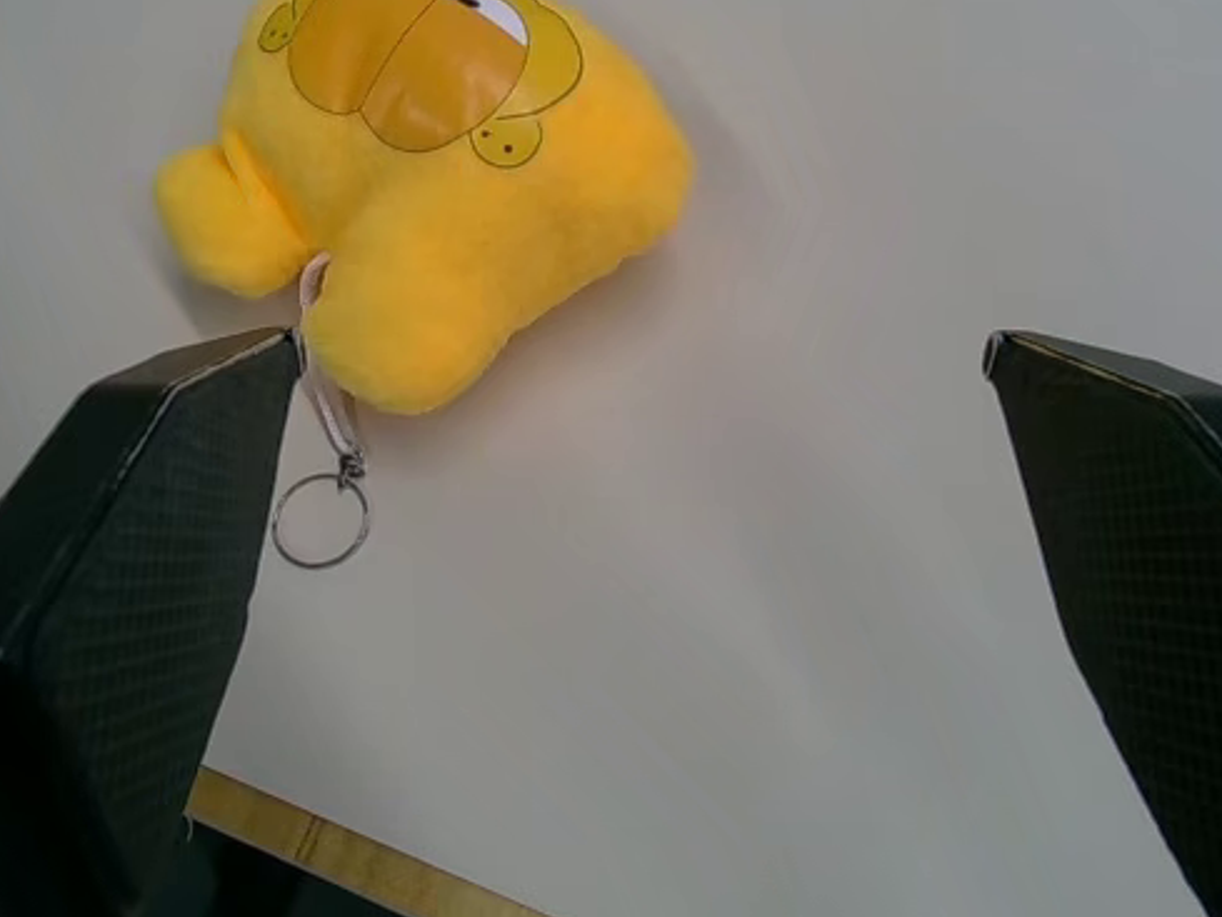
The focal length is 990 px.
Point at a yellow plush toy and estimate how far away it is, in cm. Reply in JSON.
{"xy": [433, 126], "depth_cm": 20.5}
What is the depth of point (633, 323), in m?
0.244
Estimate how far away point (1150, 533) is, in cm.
7.4
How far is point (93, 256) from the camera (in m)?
0.252
